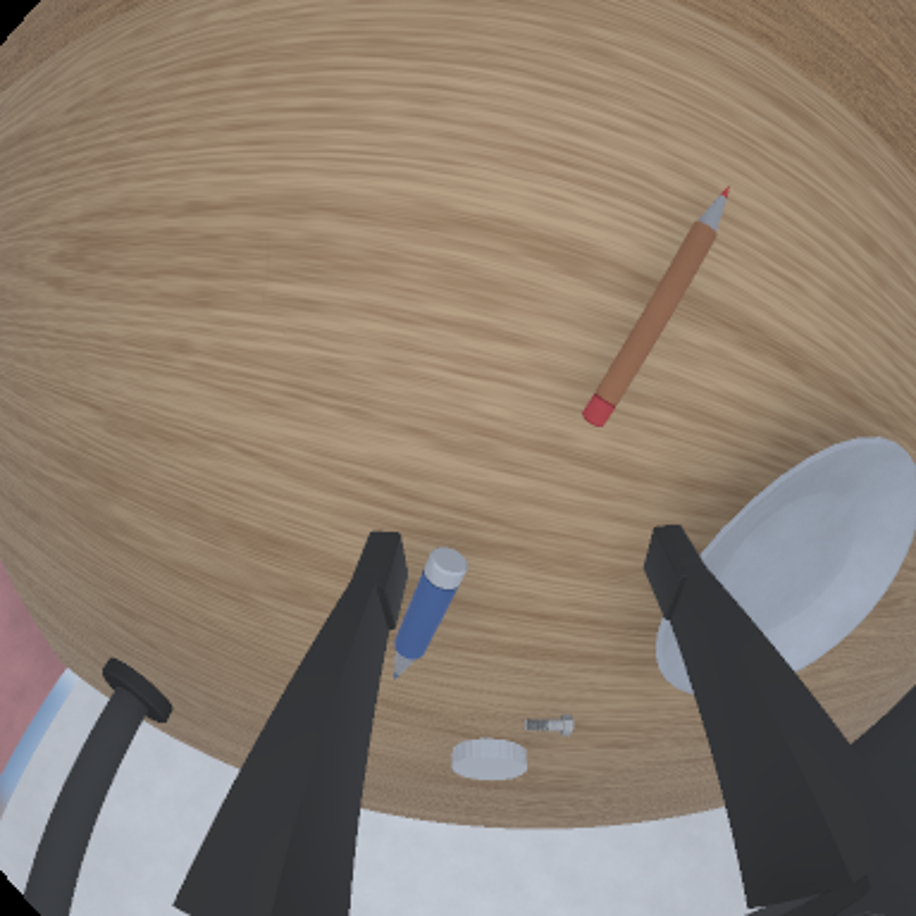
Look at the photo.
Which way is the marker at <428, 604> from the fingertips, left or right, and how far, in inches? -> Best guess: 1.5 inches left.
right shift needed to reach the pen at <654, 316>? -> yep
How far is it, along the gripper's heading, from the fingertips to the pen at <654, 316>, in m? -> 0.020 meters.
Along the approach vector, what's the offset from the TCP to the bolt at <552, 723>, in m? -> Around 0.016 meters forward.
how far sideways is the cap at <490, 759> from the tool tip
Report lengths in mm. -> Estimate: 17 millimeters left.
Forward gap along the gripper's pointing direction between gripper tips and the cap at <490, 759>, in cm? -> 0.9 centimeters.
